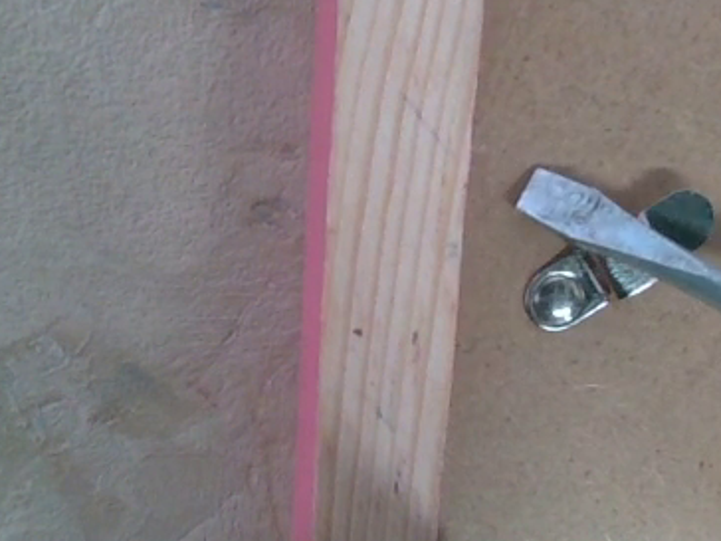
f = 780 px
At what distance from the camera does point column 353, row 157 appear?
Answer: 7.7 centimeters.
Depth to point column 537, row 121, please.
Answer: 8.8 centimeters.
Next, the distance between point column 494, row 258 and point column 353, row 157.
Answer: 2.3 centimeters.
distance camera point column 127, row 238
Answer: 9.3 centimeters.
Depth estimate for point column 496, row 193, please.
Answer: 8.9 centimeters.
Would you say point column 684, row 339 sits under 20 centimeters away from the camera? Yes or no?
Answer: Yes.
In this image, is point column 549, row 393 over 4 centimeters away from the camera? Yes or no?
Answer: Yes.
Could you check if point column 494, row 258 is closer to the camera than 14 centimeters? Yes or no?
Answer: Yes.
